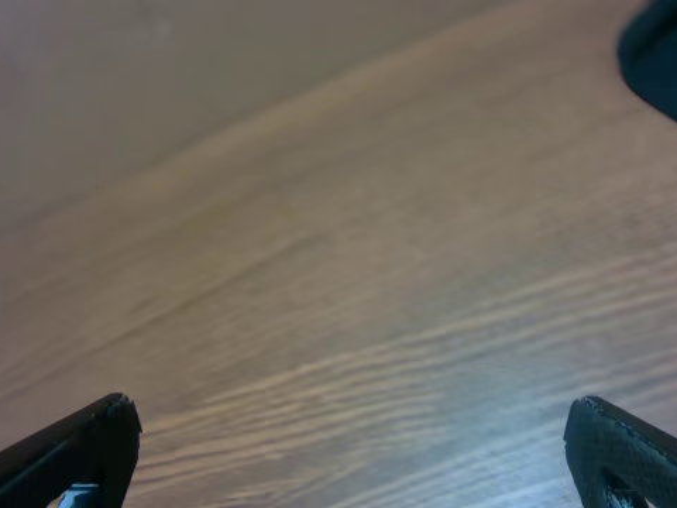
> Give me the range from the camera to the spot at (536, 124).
36.5 centimetres.
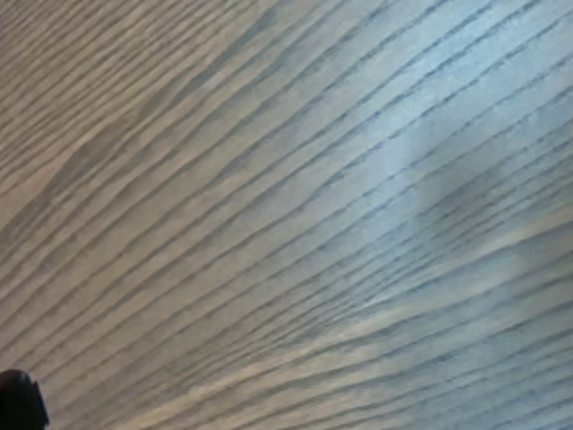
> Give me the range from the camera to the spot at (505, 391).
23.8 centimetres.
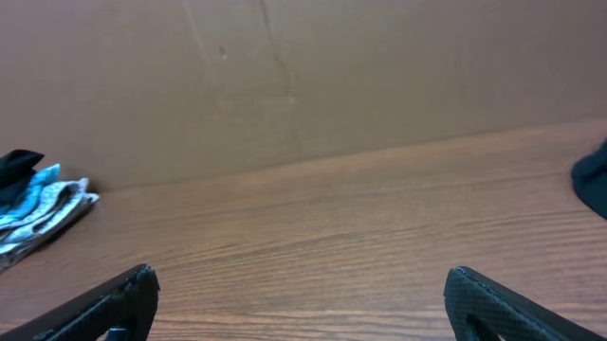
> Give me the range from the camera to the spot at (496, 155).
49.3 centimetres.
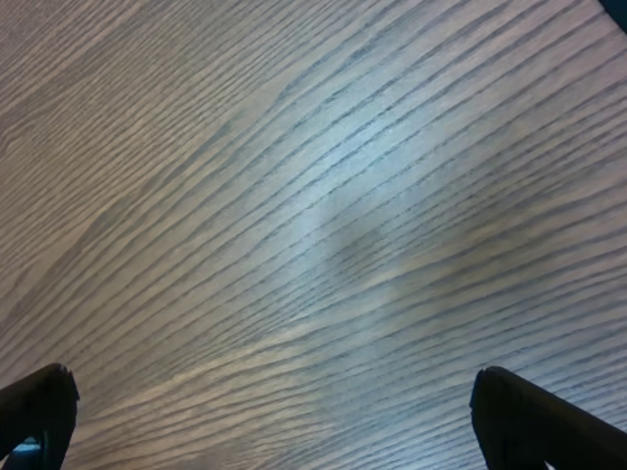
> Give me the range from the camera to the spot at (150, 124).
25.7 centimetres.
